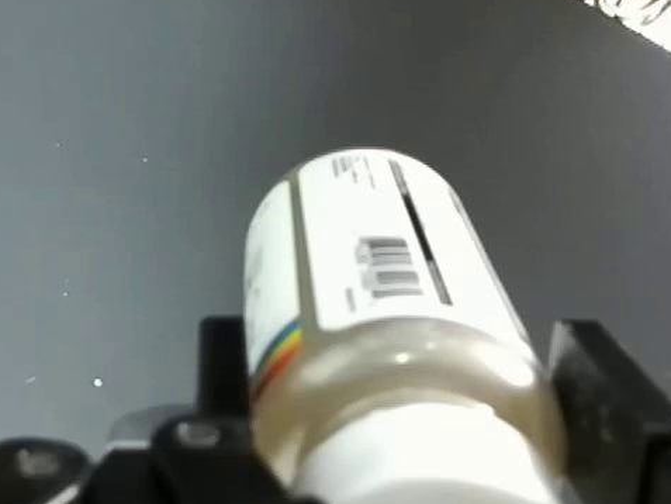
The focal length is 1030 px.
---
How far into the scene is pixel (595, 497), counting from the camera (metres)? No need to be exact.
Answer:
0.15
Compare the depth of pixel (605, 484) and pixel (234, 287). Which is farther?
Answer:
pixel (234, 287)
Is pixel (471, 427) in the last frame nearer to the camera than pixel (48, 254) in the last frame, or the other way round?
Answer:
pixel (471, 427) in the last frame
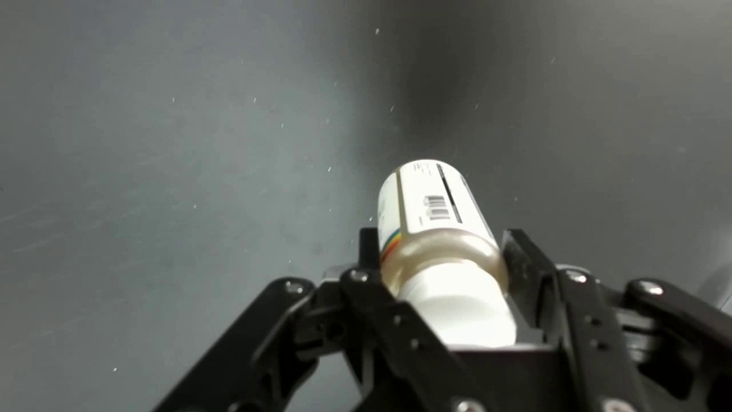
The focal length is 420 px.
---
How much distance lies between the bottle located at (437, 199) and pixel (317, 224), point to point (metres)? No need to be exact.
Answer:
0.21
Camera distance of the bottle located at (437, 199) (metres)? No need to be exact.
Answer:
0.17
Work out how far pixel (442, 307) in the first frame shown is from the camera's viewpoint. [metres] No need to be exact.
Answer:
0.16
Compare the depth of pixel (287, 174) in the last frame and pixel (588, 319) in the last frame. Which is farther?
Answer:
pixel (287, 174) in the last frame
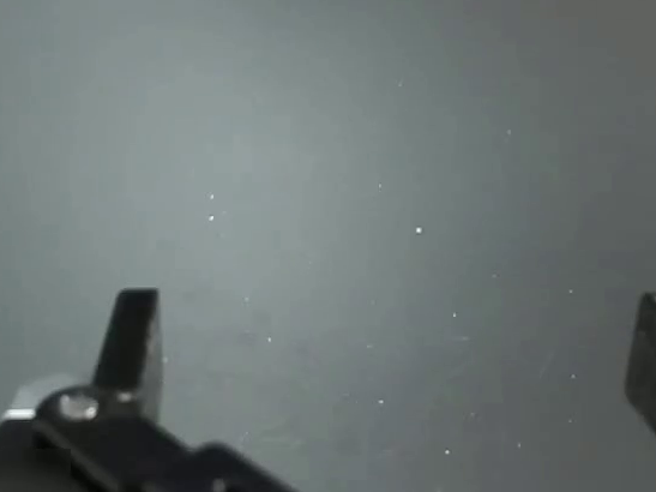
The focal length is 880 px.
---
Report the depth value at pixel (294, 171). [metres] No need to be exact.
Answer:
0.50
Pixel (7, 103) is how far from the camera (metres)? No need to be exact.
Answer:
0.48
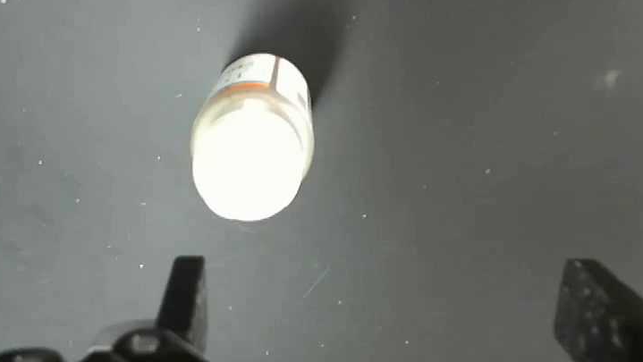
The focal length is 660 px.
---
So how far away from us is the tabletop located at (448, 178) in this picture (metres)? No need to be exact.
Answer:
0.37
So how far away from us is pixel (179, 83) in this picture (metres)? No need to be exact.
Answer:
0.34
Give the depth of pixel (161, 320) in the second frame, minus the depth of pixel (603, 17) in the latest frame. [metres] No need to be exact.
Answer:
0.05
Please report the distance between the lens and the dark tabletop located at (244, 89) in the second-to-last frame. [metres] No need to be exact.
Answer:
0.49
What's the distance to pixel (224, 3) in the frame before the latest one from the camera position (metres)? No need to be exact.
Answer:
0.47
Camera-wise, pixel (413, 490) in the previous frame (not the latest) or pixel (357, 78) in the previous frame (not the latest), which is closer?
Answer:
pixel (357, 78) in the previous frame (not the latest)
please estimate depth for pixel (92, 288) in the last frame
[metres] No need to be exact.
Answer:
0.38
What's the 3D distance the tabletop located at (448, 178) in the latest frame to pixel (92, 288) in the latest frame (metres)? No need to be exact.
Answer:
0.22
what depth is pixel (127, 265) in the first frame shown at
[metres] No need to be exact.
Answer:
0.38
